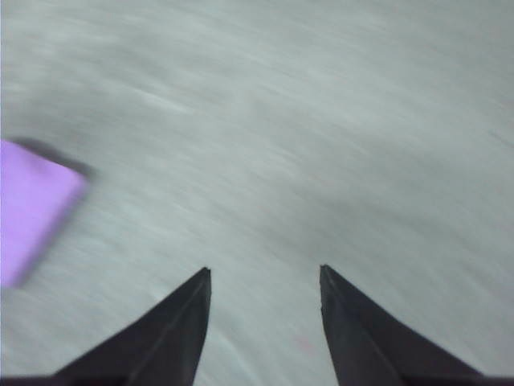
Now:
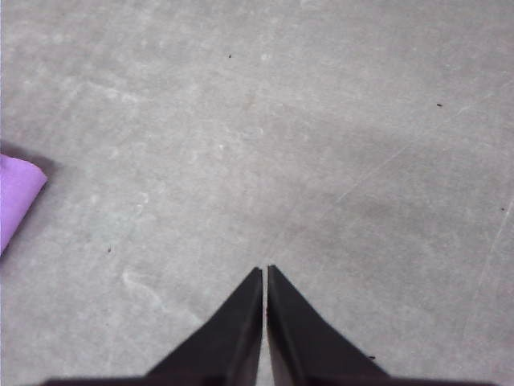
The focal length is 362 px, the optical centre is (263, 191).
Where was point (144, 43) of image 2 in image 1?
[192, 52]
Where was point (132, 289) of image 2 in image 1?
hidden
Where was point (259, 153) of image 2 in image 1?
[305, 177]
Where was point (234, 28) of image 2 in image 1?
[286, 43]
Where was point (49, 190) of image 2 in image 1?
[85, 197]
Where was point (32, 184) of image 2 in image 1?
[69, 190]
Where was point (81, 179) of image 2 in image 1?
[118, 188]
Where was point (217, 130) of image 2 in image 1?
[262, 149]
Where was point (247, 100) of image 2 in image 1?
[296, 120]
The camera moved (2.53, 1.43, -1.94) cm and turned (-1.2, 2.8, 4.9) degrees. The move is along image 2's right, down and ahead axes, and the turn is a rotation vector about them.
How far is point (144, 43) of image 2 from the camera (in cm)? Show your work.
Match in image 1: (192, 52)
Lens distortion: small
Without the rotation = (192, 52) rotated by (1.2, -2.8, -4.9) degrees = (161, 49)
Shift in x = 161 - 144 = 17 px
Pixels from centre = 161 - 263 = -102 px
Depth = (focal length * move right - pixels from centre * move ahead) / shift = (362 * 2.53 - (-102) * (-1.94)) / 17 = (915.86 - 197.88) / 17 = 717.98 / 17 = 42.2 cm
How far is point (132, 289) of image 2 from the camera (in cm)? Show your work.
Match in image 1: hidden, so can't triangulate
Depth ~ 32.8 cm
